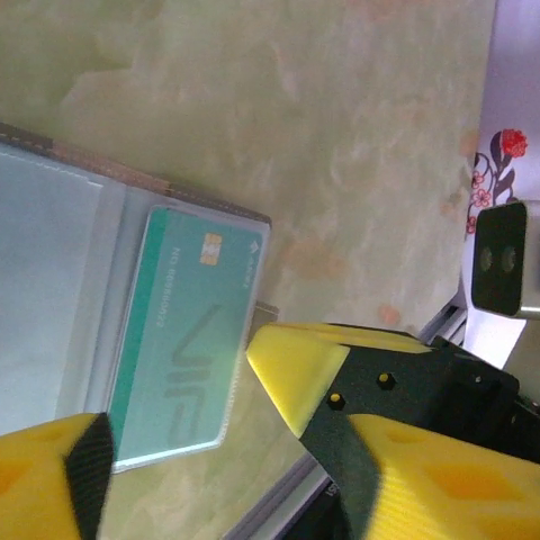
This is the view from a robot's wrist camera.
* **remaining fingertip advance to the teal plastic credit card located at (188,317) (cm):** 6.0
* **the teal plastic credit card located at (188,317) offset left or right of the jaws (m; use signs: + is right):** -0.013
